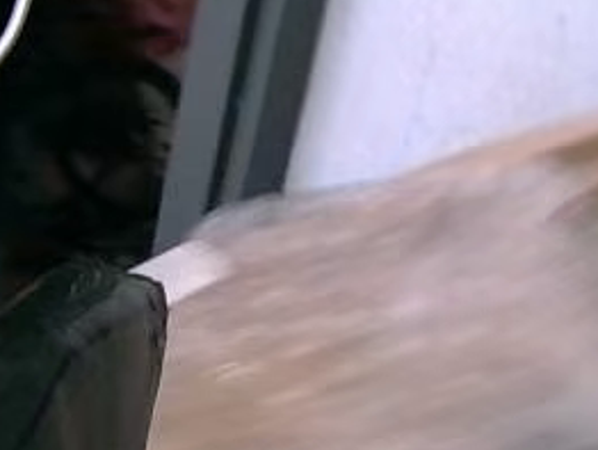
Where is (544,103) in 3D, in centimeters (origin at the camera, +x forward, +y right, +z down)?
(62.4, 16.9, -8.3)

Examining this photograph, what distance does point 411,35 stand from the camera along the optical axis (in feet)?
2.24

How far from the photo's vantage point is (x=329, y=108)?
73.4 cm

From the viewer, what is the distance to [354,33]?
2.335ft

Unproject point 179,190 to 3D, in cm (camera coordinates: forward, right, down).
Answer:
(79.9, -9.8, -2.9)

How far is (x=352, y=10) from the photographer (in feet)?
2.33

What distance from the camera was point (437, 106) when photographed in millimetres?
677

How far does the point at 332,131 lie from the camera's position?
736mm

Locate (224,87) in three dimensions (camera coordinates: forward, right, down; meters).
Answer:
(0.761, -0.057, -0.110)

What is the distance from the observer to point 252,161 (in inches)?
30.10

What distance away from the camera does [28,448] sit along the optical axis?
2.69 inches

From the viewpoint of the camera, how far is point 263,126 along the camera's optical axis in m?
0.75
